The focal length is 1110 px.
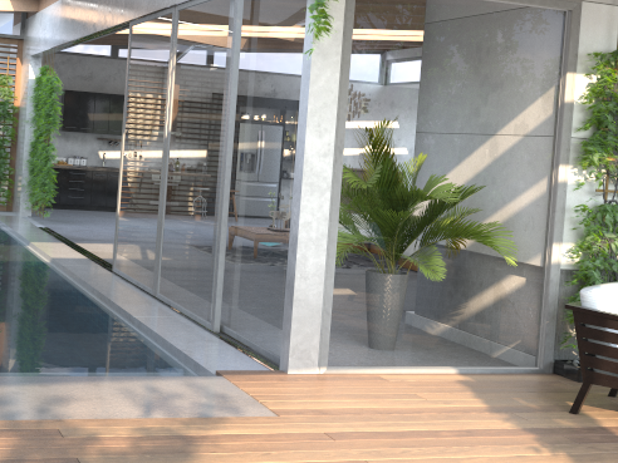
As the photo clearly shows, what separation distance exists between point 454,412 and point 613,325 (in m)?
1.07

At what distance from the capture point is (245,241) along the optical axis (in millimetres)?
8416

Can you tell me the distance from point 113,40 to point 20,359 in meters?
14.4

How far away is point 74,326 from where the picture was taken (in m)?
8.86

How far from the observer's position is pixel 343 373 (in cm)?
743

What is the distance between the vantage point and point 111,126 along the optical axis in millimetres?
21574

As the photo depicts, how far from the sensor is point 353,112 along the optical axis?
7.33 metres

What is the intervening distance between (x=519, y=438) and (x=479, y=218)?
2070mm

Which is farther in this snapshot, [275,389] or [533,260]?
[533,260]

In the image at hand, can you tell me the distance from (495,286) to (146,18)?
16.9ft

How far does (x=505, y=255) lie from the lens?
7872mm

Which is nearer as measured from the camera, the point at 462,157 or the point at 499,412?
the point at 499,412

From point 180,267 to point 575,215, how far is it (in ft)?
11.4

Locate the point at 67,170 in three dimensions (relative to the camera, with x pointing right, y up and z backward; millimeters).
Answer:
(-4622, 1175, -21076)

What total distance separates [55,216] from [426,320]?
42.0 ft

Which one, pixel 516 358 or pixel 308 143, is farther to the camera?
pixel 516 358

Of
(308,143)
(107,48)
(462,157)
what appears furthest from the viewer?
(107,48)

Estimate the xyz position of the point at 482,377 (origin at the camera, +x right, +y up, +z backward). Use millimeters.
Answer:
(1181, -988, -7707)

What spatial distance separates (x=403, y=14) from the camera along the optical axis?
740 centimetres

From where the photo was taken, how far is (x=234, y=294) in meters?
8.60

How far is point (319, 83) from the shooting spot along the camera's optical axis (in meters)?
7.16

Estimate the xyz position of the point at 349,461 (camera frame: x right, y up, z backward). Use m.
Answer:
(0.19, -1.09, -5.35)

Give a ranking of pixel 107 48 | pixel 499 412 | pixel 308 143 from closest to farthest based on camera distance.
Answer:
pixel 499 412, pixel 308 143, pixel 107 48
